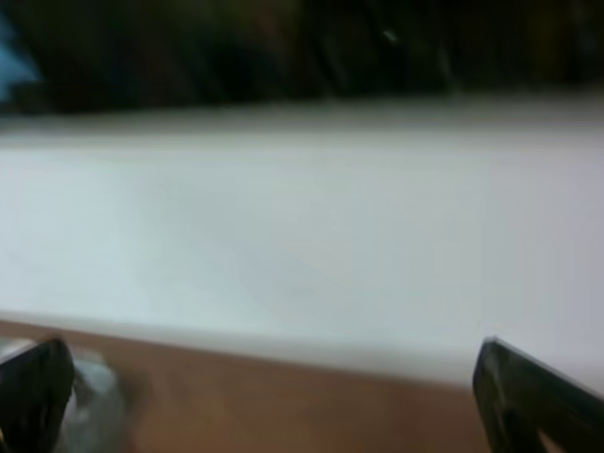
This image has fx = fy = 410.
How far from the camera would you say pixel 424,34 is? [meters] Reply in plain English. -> The distance from the camera to pixel 424,34 is 0.471 m.
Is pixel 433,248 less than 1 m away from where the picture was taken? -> yep
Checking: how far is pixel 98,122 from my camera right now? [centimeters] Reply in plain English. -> In camera coordinates, pixel 98,122 has a depth of 56.7 cm.
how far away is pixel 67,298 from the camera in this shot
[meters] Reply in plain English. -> Pixel 67,298 lies at roughly 0.740 m from the camera.
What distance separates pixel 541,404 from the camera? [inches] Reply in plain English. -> The camera sees pixel 541,404 at a depth of 2.8 in.
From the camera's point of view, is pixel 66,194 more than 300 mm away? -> yep
